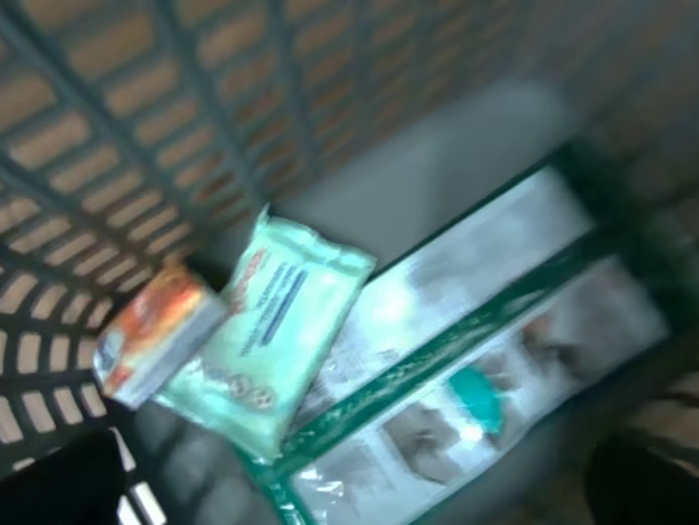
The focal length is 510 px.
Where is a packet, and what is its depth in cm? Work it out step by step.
Position in the image: (173, 316)
Edges: (103, 389), (203, 285)
Size in pixels = sqrt((203 - 103)^2 + (389 - 285)^2) = 144 px
Physical size ≈ 7.4 cm
Depth = focal length * physical size / size in pixels = 510 * 7.4 / 144 = 26.2 cm
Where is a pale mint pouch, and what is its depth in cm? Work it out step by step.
Position in the image: (239, 385)
Edges: (215, 430), (320, 238)
Size in pixels = sqrt((320 - 215)^2 + (430 - 238)^2) = 219 px
Physical size ≈ 12.8 cm
Depth = focal length * physical size / size in pixels = 510 * 12.8 / 219 = 29.8 cm
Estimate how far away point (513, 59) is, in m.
0.323
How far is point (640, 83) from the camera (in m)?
0.281
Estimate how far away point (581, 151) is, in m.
0.334
